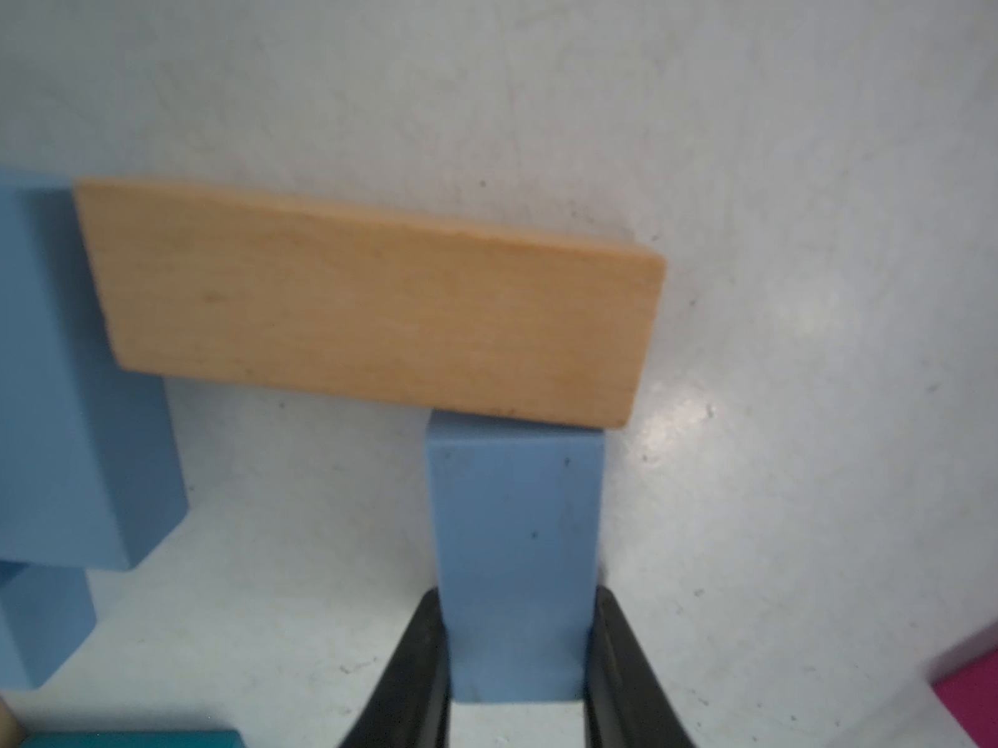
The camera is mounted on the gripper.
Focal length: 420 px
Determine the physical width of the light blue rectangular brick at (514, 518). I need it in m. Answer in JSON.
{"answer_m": 0.028}
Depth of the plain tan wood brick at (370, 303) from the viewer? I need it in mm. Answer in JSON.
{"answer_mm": 56}
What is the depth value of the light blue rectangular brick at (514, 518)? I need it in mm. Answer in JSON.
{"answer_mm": 69}
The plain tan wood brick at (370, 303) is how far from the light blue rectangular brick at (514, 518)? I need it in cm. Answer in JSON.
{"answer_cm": 3.8}
